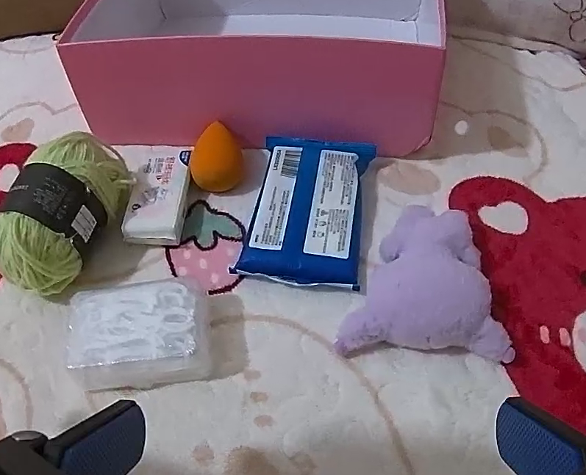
Please tell me whether the point at column 197, row 330 or the point at column 454, row 116 is farther from the camera.
Checking the point at column 197, row 330 against the point at column 454, row 116, the farther from the camera turns out to be the point at column 454, row 116.
What depth would a depth sensor at the camera report for the point at column 517, row 299?
Along the camera's viewing axis, the point at column 517, row 299 is 344 mm out.
what depth is the point at column 515, row 313 at
The distance from the camera to the point at column 515, row 313 is 338 mm.
I want to know how far the point at column 537, row 354 is from the camera.
The point at column 537, row 354 is at a depth of 319 mm.
Of the point at column 195, row 454 and the point at column 515, row 195, which is a longer way from the camera?
Given the point at column 195, row 454 and the point at column 515, row 195, the farther one from the lens is the point at column 515, row 195.
Quick check: how far is the point at column 197, row 330 from the point at column 195, row 454?
Measured point to point, the point at column 197, row 330 and the point at column 195, row 454 are 74 mm apart.
need distance the point at column 515, row 195 to the point at column 517, row 299
The distance from the point at column 515, row 195 to the point at column 517, row 299 is 96 mm.
